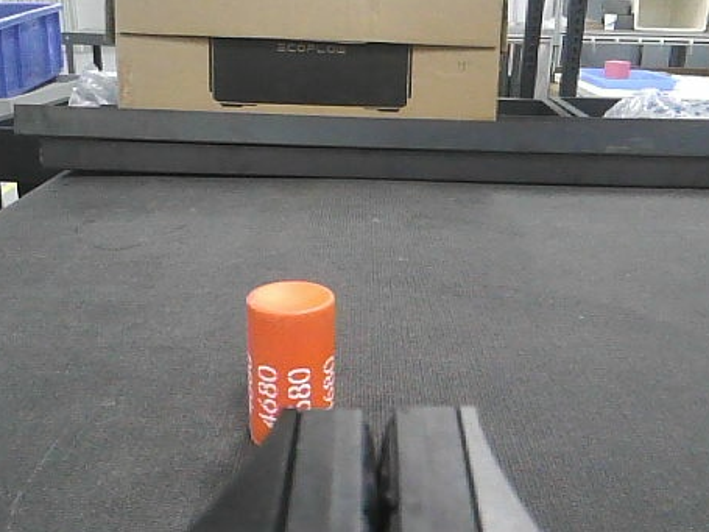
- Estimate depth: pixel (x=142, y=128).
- Around 900 millimetres
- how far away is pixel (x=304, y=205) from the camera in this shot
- Around 826 millimetres
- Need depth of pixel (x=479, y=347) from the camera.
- Around 509 millimetres
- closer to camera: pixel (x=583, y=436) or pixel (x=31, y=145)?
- Pixel (x=583, y=436)
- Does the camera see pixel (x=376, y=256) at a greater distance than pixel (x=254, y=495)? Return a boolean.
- True
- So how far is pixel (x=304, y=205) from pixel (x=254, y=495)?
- Around 743 millimetres
